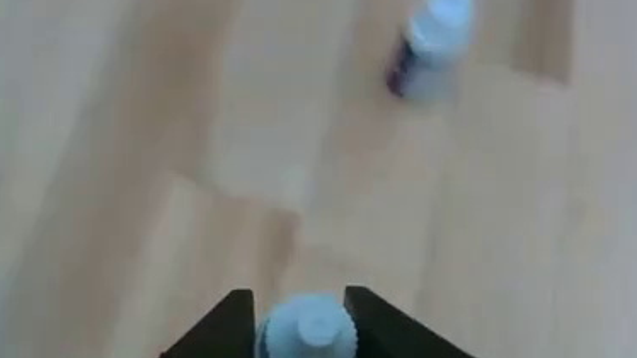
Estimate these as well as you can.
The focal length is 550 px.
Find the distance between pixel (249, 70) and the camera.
About 20.2 cm.
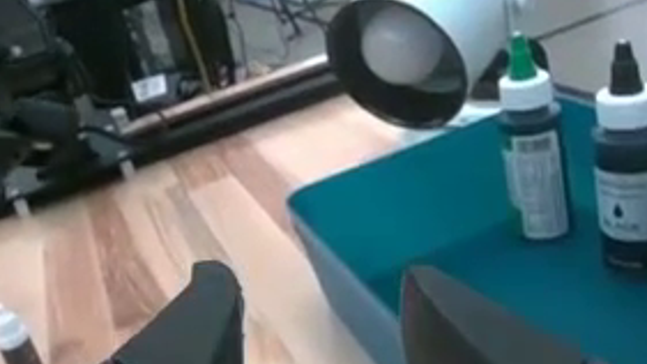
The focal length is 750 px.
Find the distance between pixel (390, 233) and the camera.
About 46.2 cm.
